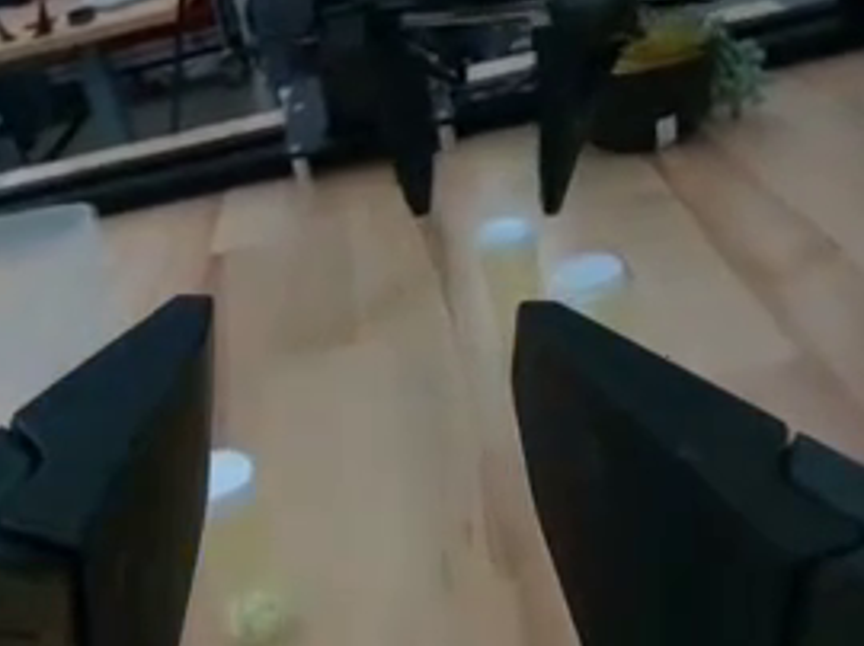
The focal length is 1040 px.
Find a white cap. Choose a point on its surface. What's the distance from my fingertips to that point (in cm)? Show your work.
Where the fingertips would meet: at (385, 357), depth ≈ 11.0 cm
White cap: at (590, 276), depth ≈ 39.3 cm
Forward = object depth - fingertip depth = 39.3 - 11.0 = 28.3 cm
Right of the fingertips ≈ 10.4 cm
Down from the fingertips ≈ 1.9 cm
Total distance = √(forward² + right² + down²) = √(28.3² + 10.4² + 1.9²) = 30.2 cm
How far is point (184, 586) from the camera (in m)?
0.09
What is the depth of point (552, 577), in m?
0.34
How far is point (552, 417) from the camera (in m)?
0.09
